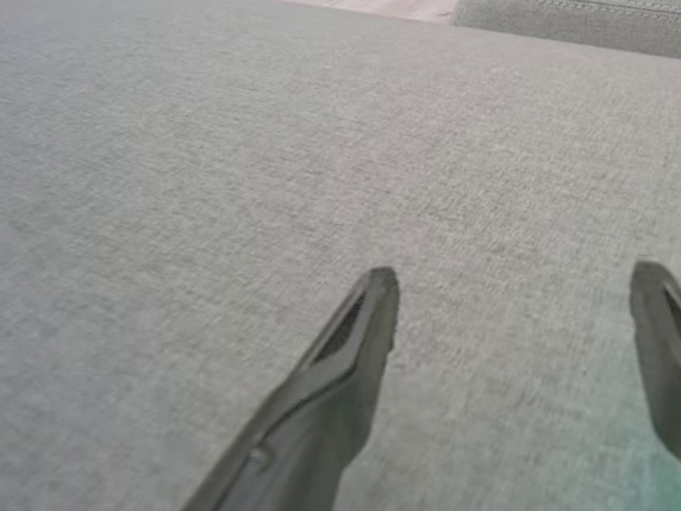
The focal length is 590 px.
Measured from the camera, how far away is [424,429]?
109 mm

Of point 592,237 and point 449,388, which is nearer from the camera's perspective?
point 449,388

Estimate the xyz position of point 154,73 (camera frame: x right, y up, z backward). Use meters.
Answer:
(-0.074, 0.075, -0.266)

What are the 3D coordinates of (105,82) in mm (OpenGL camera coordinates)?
(-92, 70, -265)

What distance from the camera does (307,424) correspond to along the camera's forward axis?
0.079m

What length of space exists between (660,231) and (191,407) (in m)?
0.113

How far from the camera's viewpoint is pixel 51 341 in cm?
15.0

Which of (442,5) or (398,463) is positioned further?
(442,5)

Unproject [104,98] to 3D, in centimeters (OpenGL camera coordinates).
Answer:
(-8.7, 6.0, -25.1)

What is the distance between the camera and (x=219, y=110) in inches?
8.94

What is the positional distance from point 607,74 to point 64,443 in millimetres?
211

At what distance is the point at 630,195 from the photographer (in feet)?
0.481

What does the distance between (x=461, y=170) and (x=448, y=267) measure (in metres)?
0.042

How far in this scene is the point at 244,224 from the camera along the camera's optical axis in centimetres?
16.8

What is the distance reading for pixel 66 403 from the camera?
5.34 inches

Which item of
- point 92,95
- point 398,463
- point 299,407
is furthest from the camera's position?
point 92,95

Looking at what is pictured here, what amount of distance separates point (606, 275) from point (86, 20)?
1.029 feet

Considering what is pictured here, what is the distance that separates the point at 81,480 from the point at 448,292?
0.077 metres

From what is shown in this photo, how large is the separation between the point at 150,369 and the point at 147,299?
0.022 meters

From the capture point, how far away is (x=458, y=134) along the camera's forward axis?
188 millimetres

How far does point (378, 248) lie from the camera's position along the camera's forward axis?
14.9 centimetres

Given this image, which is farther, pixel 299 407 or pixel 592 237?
pixel 592 237

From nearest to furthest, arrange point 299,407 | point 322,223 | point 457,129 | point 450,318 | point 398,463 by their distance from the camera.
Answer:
point 299,407 < point 398,463 < point 450,318 < point 322,223 < point 457,129
